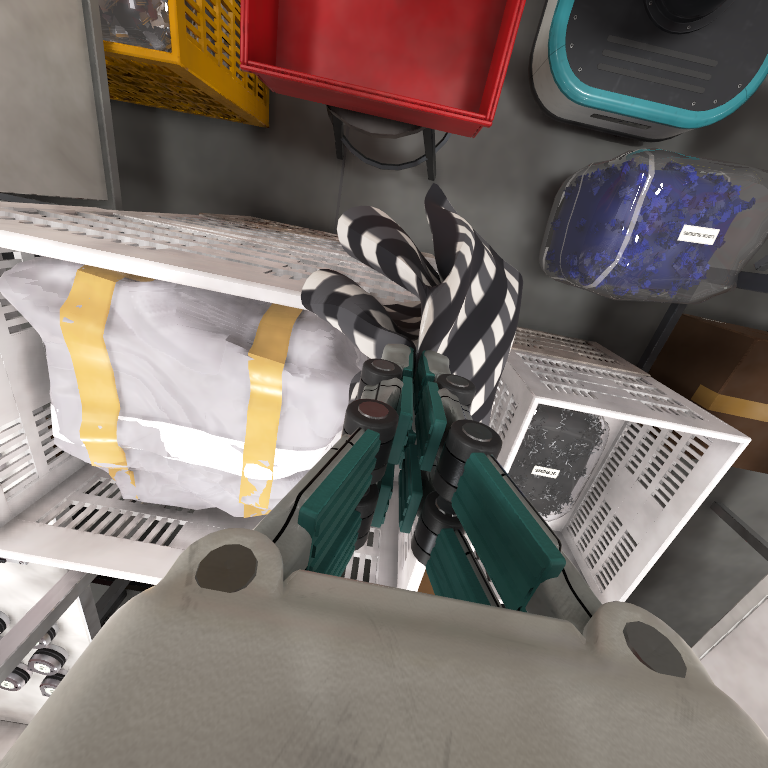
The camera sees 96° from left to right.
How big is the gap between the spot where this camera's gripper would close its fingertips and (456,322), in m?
0.077

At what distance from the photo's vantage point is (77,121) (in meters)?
0.524

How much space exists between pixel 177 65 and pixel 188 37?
6.1cm

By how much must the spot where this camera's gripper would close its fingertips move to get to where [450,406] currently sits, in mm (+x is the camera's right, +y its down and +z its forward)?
(12, -5, -39)

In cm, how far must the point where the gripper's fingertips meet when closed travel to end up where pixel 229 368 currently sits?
31.9

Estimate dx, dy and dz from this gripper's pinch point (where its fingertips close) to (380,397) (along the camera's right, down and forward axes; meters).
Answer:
(-0.010, -0.008, -0.042)

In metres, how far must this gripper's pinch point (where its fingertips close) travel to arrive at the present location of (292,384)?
0.278

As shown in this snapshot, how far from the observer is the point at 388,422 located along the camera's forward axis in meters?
0.090

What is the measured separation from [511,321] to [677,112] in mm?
898

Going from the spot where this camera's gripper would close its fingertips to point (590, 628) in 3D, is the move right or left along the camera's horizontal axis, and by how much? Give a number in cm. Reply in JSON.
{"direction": "right", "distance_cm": 2.3}

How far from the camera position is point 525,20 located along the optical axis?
0.833 m

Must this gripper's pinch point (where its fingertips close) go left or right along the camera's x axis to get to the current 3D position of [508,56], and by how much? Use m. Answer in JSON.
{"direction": "right", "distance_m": 0.151}

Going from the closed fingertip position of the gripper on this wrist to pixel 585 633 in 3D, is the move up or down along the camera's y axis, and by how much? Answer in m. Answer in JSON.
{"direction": "down", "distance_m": 0.027}

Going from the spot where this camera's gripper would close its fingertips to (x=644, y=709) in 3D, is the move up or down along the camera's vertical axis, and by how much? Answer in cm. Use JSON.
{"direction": "down", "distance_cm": 2.6}

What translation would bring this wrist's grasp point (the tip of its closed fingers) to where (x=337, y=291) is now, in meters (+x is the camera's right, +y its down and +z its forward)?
(-0.037, -0.067, 0.054)

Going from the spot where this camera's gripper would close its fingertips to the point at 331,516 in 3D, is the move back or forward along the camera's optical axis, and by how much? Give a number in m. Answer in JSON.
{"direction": "back", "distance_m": 0.082}

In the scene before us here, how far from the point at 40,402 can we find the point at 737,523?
2.084 meters

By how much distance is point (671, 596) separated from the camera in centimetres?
165.8

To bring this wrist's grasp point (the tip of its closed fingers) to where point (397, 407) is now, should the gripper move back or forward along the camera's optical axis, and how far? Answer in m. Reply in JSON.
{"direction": "back", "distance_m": 0.033}

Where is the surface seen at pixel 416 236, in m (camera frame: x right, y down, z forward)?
(0.100, -0.455, 1.050)
